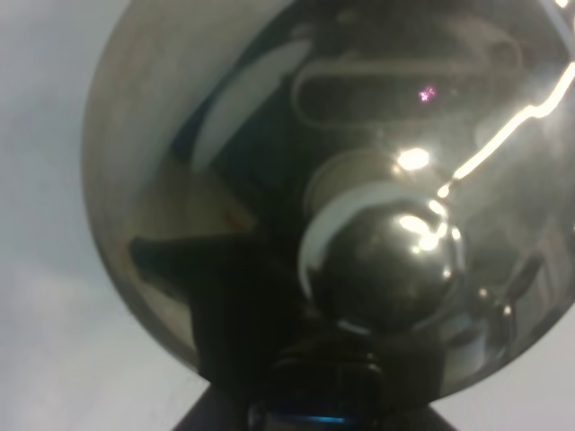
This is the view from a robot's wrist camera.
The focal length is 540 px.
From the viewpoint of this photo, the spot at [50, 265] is 0.198 meters away.
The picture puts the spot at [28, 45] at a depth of 0.187 meters.
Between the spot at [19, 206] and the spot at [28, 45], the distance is 0.056 meters.
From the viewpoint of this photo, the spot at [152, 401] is 0.210 meters away.
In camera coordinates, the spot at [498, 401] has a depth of 0.228 meters.
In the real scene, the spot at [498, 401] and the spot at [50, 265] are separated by 0.185 meters, point to point.
